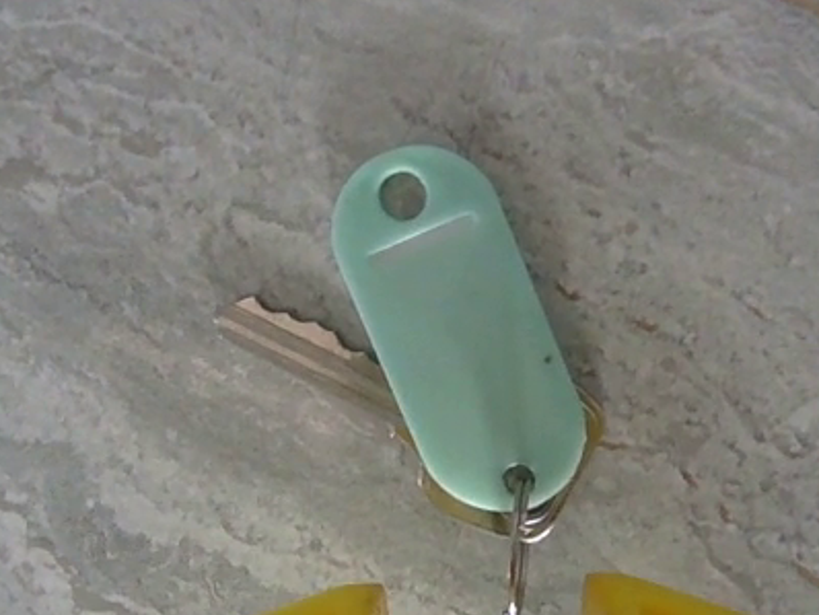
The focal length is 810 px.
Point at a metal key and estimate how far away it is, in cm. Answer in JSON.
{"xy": [307, 350], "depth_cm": 10.8}
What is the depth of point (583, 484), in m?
0.109
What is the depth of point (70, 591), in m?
0.120
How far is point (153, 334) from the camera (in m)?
0.110
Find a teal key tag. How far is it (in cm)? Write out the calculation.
Pixel: (426, 254)
Edge pixels: (379, 363), (537, 298)
Span in pixels = √((537 - 379)² + (363 - 298)²) = 171 px
Real span ≈ 2.2 cm
Depth = focal length · real span / span in pixels = 810 · 2.2 / 171 = 10.4 cm
